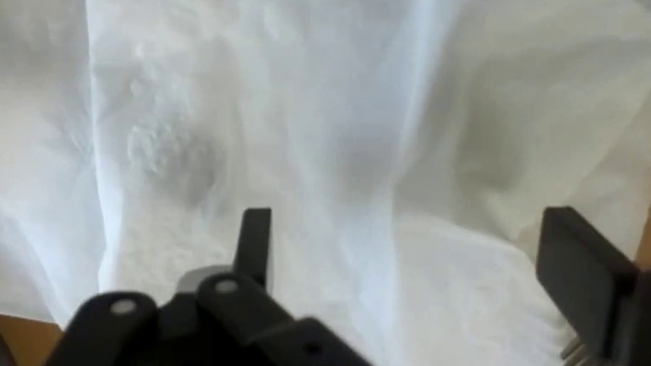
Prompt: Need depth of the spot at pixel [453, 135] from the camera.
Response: Approximately 17.1 centimeters.

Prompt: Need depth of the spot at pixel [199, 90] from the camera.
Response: Approximately 15.8 centimeters.

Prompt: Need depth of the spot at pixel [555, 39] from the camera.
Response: Approximately 16.2 centimeters.

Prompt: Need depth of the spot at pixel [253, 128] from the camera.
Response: Approximately 16.6 centimeters.

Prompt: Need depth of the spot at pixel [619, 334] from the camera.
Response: Approximately 13.5 centimeters.

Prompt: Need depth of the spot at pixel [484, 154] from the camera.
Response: Approximately 17.6 centimeters.

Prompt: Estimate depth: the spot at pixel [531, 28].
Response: Approximately 16.0 centimeters.

